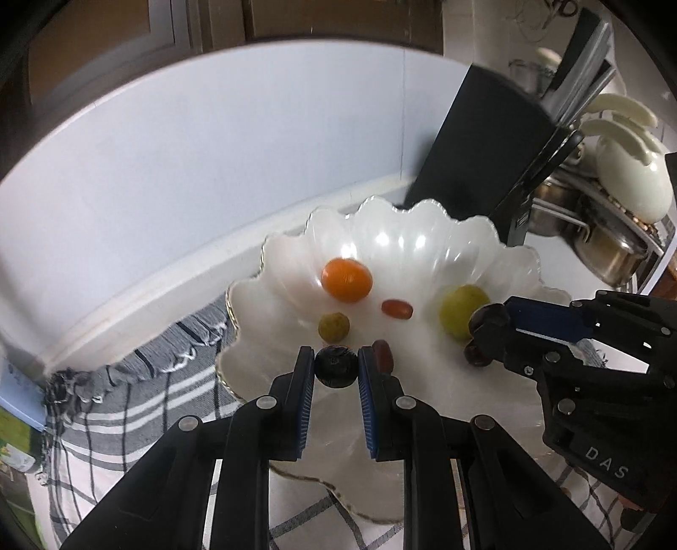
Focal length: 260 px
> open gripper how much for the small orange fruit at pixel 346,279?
Looks like 1.9 inches.
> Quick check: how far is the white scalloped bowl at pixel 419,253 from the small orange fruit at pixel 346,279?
About 3.7 inches, straight-line.
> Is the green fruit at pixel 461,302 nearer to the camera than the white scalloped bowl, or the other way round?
The nearer one is the green fruit.
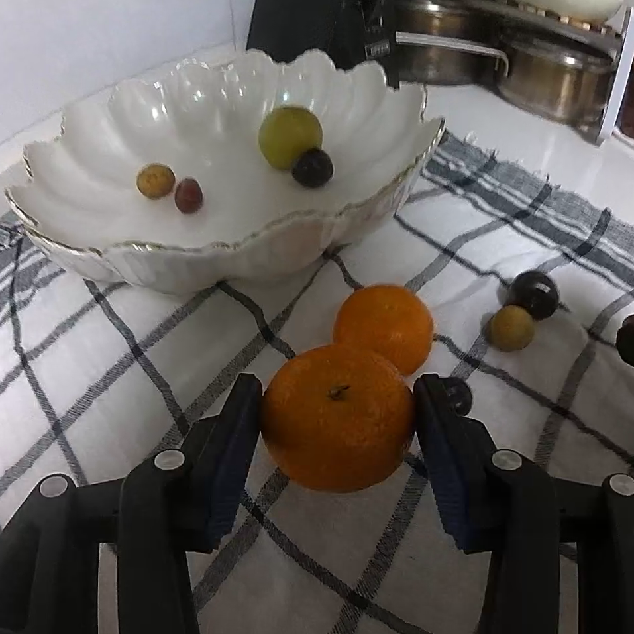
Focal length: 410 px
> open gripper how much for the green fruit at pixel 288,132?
Looks like 1.9 inches.
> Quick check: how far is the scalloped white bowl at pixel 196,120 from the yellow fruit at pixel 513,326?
About 12.2 inches, straight-line.
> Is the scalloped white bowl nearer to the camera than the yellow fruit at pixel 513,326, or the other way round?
The nearer one is the yellow fruit.
